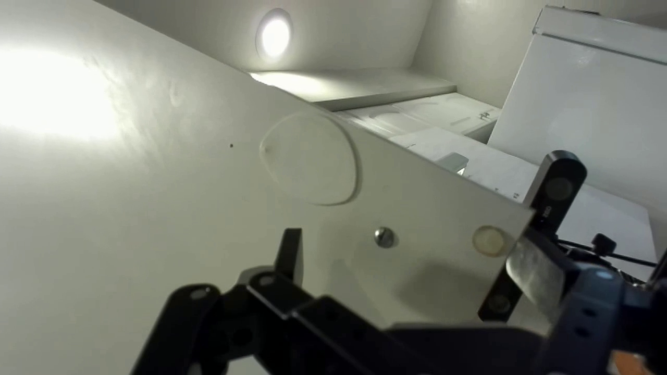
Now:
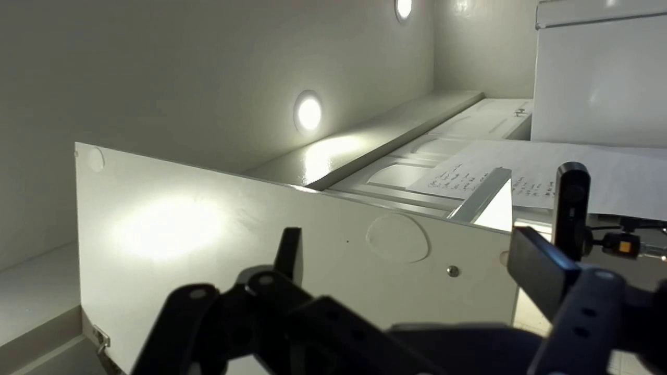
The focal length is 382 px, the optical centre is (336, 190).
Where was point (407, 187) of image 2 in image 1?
hidden
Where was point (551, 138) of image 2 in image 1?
[506, 147]
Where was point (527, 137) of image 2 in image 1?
[484, 141]
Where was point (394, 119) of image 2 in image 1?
[362, 79]
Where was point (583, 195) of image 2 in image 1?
[569, 193]
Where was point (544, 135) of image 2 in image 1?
[501, 142]
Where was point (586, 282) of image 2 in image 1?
on the gripper
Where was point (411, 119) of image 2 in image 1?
[380, 84]
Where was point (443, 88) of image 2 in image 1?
[420, 68]
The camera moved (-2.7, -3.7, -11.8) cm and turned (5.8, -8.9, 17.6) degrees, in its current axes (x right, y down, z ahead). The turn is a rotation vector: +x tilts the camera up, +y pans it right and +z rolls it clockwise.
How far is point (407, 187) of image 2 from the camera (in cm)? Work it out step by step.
In image 1: hidden, so can't triangulate
Depth by eye ≈ 121.3 cm
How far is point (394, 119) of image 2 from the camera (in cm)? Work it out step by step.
In image 1: (362, 79)
Lens distortion: small
Corrected for the turn = (362, 79) rotated by (-5.8, 8.9, -17.6) degrees = (391, 106)
Parallax in y = 106 - 119 = -13 px
Pixels from centre = 106 - 190 = -84 px
Depth = (focal length × move down - pixels from centre × move ahead) / parallax = (382 × (-3.7) - (-84) × (-11.8)) / (-13) = (-1413.4 - 991.2) / (-13) = -2404.6 / (-13) = 185.0 cm
